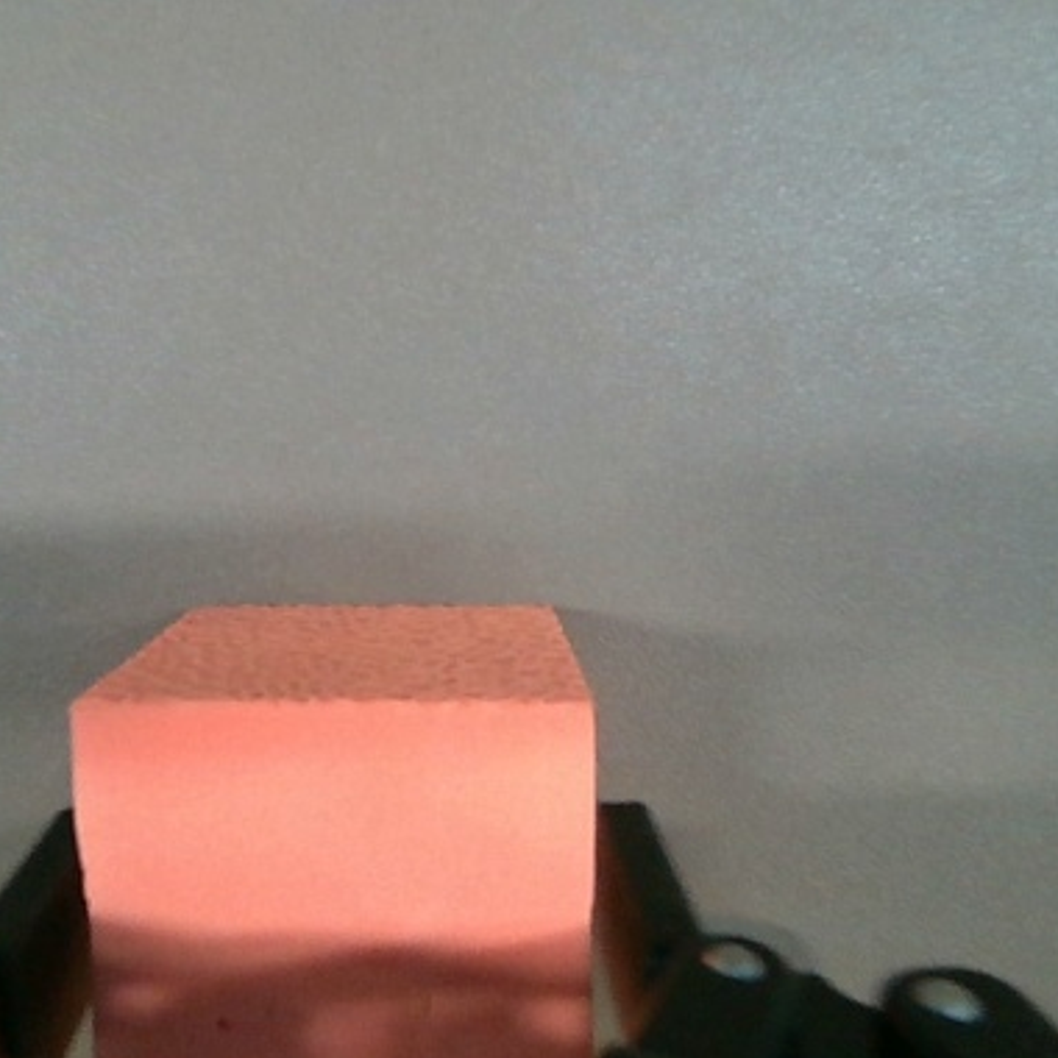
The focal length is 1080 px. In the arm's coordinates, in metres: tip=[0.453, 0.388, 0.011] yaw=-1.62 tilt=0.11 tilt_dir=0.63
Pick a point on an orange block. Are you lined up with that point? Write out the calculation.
Orange block: pixel (341, 817)
Spot straight below the gripper: (355, 839)
Offset right in the image ~ 0.004 m
Offset up in the image ~ 0.019 m
Image right, in the arm's axes = (cos(yaw), sin(yaw)) = (cos(-1.62), sin(-1.62)) = (-0.049, -0.999)
Image up, in the arm's axes = (-sin(yaw), cos(yaw)) = (0.999, -0.049)
Move = offset right * image right + offset up * image up = 0.004 * (-0.049, -0.999) + 0.019 * (0.999, -0.049) = (0.019, -0.005) m
Goal = tip + move = (0.453, 0.388) + (0.019, -0.005) = (0.472, 0.383) m
Distance to move = sqrt(0.019**2 + (-0.005)**2) = 0.01965 m
Lined up (within 0.02 m)? 0.01965 < 0.02, so yes
